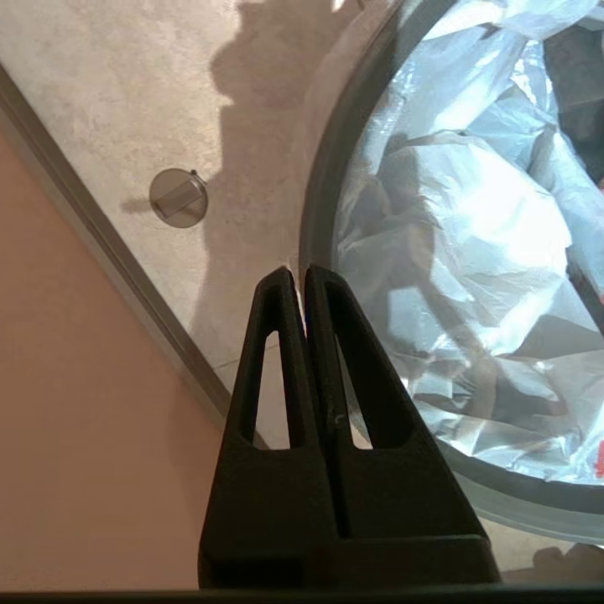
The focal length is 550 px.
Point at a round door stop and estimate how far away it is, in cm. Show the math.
Location: (178, 197)
Edges: (148, 198), (208, 198)
Span in pixels = 208 - 148 = 60 px
Actual span ≈ 6.2 cm
Distance from the camera = focal length · actual span / span in pixels = 550 · 6.2 / 60 = 56.8 cm
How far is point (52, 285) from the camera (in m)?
0.477
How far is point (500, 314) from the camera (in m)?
0.250
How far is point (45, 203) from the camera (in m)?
0.503
